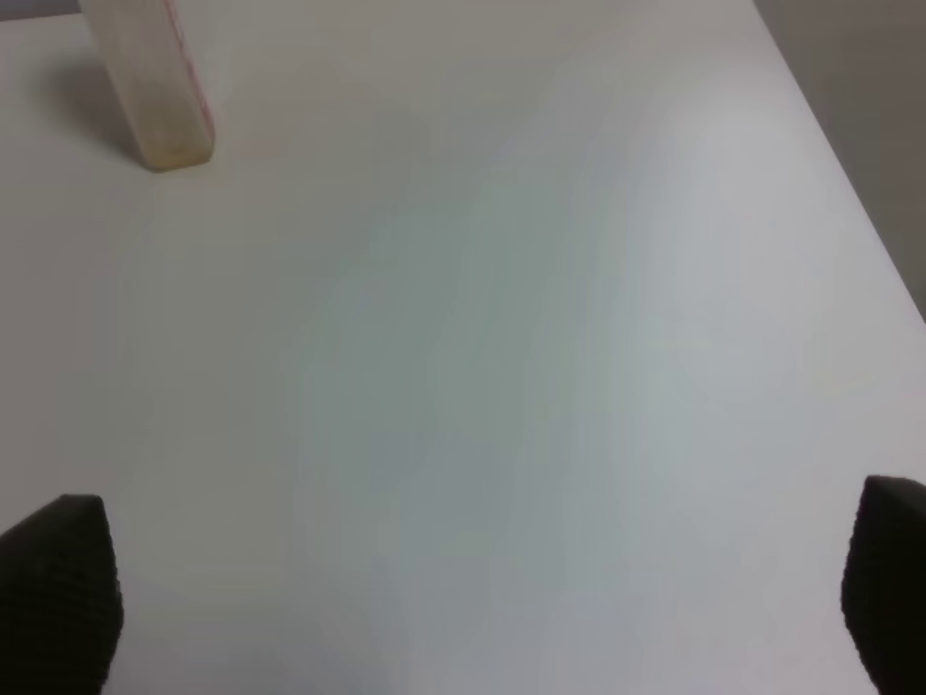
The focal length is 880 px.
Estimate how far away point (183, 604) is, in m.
0.341
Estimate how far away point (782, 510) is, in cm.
37.4
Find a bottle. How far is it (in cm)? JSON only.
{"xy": [152, 87], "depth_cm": 45.9}
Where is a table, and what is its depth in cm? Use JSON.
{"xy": [505, 361], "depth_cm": 42.0}
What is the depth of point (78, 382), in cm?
40.5
